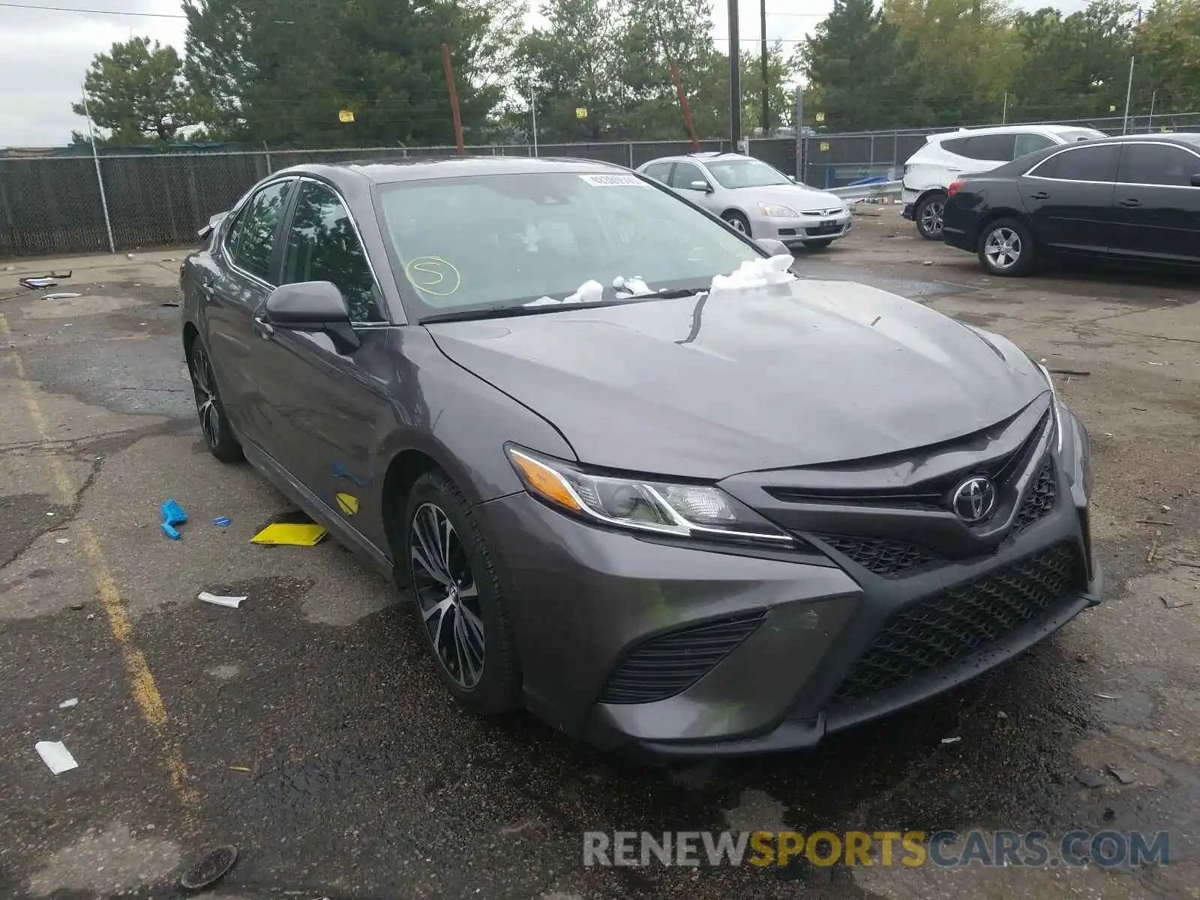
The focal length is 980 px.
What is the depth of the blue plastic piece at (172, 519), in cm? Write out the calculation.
Opposite edges: (174, 499), (174, 540)
Real size ≈ 19.6 cm
Size in the image = 540 - 499 = 41 px
Distance from the camera = focal length × real size / size in the image = 980 × 19.6 / 41 = 468.5 cm
